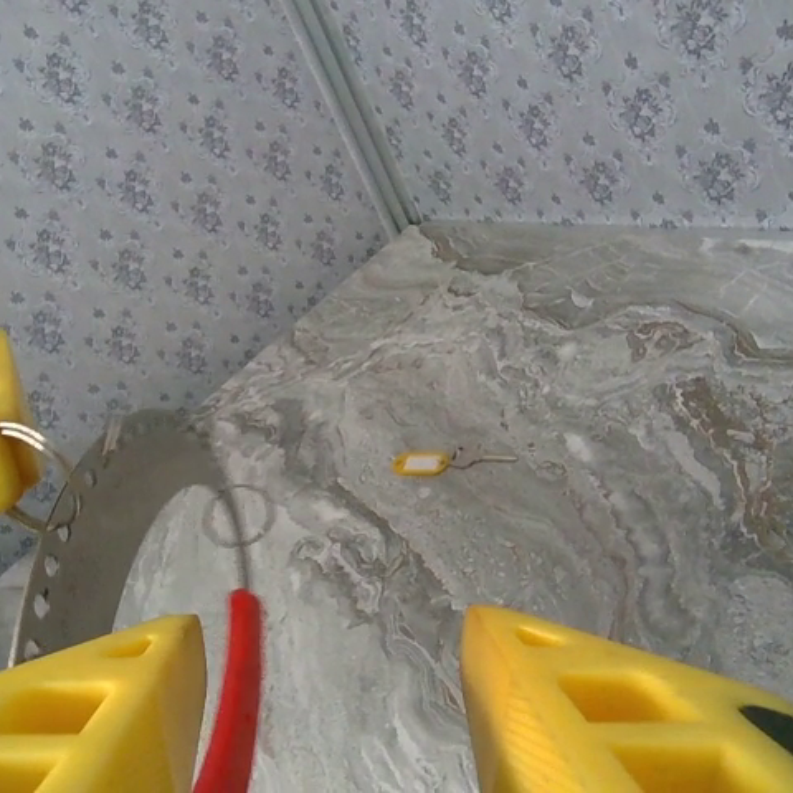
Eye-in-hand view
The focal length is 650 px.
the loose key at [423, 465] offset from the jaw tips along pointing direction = 0.36 metres
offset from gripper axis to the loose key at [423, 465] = 0.08 metres right; 0.19 metres down
